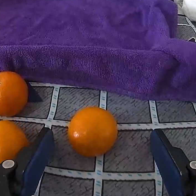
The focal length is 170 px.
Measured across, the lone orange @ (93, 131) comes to 3.4 cm.
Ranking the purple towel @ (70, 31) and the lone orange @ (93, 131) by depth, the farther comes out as the purple towel.
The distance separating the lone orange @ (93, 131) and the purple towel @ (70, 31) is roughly 14.4 cm.
